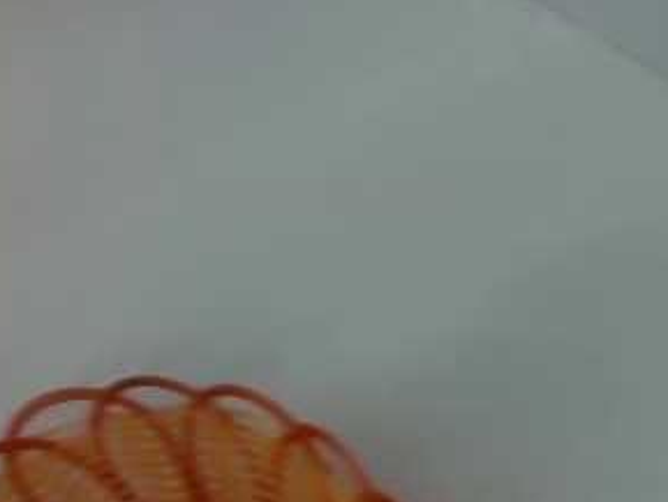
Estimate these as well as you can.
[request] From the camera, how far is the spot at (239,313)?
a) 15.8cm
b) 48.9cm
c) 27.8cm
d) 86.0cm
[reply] b
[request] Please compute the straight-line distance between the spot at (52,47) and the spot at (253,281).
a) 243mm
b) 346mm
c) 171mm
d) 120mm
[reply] c
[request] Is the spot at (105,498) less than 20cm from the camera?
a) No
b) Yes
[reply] a
